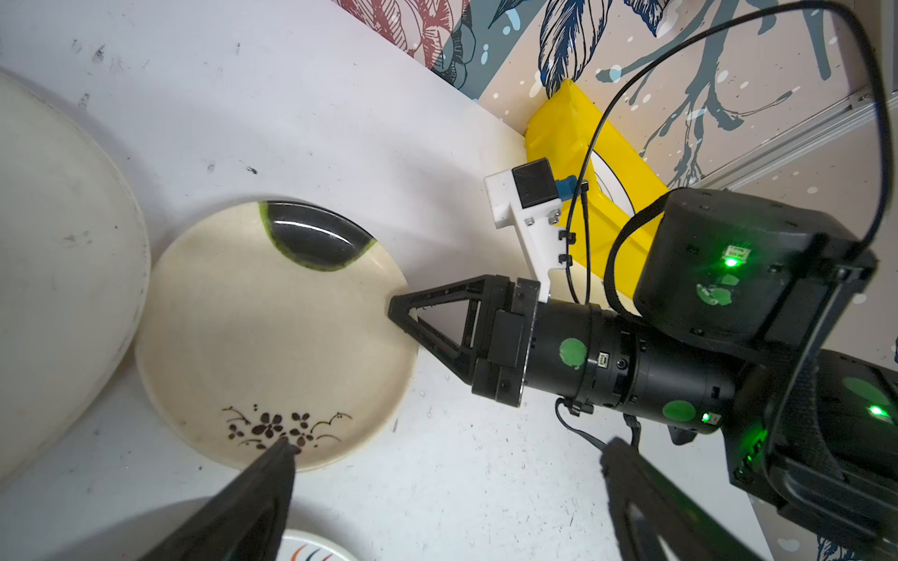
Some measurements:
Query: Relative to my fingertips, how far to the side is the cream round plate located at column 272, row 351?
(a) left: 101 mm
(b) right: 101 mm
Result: a
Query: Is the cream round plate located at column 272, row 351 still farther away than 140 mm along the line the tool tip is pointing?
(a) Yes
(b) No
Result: b
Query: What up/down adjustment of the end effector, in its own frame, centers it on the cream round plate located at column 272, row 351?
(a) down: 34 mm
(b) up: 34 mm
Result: a
